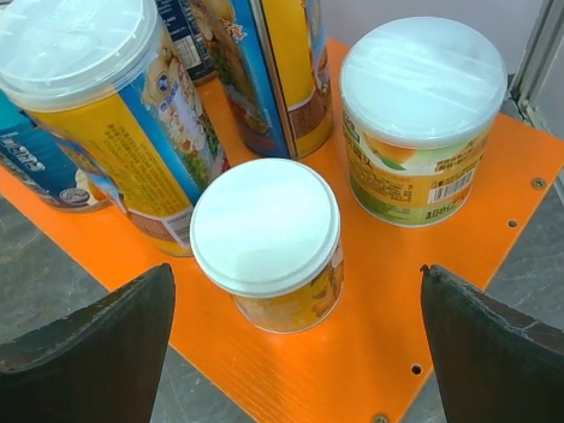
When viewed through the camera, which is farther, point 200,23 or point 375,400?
point 200,23

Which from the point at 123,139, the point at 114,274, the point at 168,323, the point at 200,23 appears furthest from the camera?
the point at 114,274

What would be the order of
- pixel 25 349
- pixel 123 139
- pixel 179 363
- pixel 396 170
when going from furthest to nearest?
pixel 179 363, pixel 396 170, pixel 123 139, pixel 25 349

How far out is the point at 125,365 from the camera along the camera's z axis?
4.27 inches

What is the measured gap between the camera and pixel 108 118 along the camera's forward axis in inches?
7.01

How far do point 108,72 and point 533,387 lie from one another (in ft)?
0.518

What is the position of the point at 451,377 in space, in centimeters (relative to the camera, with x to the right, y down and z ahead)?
(4.4, 4.3, 11.7)

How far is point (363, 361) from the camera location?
237mm

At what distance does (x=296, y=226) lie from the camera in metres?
0.199

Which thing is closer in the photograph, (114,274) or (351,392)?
(351,392)

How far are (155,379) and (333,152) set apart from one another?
206mm

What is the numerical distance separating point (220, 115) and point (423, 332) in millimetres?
200

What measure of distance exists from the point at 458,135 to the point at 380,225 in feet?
0.288

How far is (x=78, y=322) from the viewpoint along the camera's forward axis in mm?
99

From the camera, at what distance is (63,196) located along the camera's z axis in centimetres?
29.5

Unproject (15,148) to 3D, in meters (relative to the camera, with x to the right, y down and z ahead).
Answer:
(-0.141, -0.033, 0.253)

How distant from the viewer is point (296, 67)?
0.242 meters

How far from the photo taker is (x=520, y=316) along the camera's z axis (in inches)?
3.91

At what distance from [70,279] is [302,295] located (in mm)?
590

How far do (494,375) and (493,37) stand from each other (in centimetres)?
69.5

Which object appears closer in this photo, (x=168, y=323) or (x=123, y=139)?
(x=168, y=323)

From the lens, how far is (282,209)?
0.667ft

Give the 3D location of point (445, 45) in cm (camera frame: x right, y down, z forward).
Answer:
(7.6, -7.7, 21.6)
